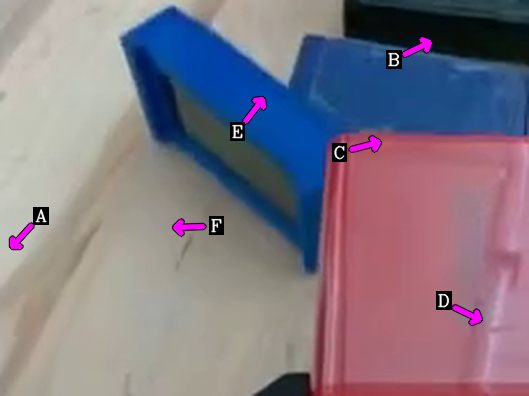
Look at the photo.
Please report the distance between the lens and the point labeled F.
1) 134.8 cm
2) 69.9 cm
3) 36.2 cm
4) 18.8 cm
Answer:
4
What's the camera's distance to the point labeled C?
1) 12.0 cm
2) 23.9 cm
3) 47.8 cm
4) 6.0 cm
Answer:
1
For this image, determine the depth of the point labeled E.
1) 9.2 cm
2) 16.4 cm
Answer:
2
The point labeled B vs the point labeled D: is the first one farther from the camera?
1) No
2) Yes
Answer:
2
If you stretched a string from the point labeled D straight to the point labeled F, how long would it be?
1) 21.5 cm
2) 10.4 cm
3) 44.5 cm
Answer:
2
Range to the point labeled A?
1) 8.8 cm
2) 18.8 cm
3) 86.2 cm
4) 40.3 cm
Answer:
2
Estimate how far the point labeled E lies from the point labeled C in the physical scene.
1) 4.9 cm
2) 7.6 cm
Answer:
1
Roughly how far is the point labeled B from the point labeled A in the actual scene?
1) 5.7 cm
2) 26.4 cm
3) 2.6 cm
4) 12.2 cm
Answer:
4
